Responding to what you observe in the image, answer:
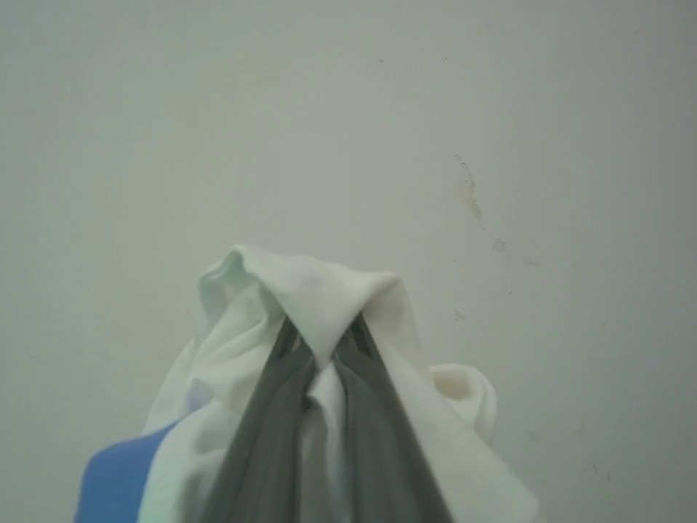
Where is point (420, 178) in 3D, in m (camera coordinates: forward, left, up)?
(0.387, -0.076, 0.089)

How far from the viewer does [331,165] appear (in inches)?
14.72

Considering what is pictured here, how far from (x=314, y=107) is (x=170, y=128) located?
150 mm

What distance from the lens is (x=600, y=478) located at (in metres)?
0.435

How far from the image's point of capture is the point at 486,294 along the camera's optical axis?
411 mm

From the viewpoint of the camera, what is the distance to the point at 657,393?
1.429 feet

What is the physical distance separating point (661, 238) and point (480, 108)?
0.265 m

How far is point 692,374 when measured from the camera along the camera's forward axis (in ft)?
1.427

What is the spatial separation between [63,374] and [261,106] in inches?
13.36

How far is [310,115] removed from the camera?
37.3 cm

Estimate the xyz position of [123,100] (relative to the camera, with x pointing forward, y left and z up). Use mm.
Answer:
(350, 231, 165)

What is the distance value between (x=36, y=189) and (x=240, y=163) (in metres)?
0.206

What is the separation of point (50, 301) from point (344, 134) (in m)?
0.340

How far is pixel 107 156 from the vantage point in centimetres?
34.8

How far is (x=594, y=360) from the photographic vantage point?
43.8 cm

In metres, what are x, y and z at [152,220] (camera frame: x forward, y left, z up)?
(0.349, 0.196, 0.041)

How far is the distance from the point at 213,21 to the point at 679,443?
72.5 centimetres

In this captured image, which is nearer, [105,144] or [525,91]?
[105,144]

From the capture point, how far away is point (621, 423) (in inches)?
17.15

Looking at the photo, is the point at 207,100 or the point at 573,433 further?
the point at 573,433
